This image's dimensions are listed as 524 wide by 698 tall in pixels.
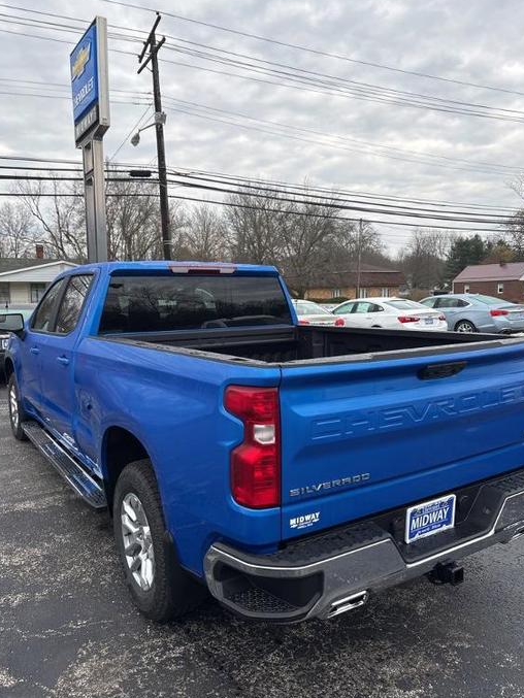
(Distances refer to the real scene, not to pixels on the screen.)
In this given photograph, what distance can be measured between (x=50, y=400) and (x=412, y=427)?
329 cm

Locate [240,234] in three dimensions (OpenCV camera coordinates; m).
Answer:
(-2.10, -11.35, 52.90)

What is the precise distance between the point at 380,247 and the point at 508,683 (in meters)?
71.5

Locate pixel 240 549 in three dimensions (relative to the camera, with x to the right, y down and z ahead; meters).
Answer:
(-0.08, 0.77, 2.04)

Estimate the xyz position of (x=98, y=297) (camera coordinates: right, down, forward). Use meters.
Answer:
(-1.15, -0.36, 3.75)

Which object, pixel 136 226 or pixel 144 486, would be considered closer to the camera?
pixel 144 486

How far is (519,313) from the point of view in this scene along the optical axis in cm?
1779

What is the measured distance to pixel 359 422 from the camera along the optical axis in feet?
6.78

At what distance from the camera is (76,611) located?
2.91 metres

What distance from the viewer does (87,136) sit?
33.4 ft

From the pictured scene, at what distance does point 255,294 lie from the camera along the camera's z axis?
15.0 feet

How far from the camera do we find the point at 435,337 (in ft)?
12.0

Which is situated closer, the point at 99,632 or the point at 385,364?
the point at 385,364

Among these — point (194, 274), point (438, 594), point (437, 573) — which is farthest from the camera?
point (194, 274)

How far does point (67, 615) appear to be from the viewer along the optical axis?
288 centimetres

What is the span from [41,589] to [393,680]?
6.69 ft

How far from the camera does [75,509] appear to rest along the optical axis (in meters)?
4.33

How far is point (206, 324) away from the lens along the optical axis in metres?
4.33

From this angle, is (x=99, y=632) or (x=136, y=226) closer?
(x=99, y=632)

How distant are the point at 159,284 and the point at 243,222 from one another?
50121mm

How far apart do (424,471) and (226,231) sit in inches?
2090

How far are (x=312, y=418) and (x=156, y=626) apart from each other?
1603mm

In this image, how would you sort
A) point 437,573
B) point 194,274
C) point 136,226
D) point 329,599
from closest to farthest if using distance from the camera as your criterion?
point 329,599 → point 437,573 → point 194,274 → point 136,226
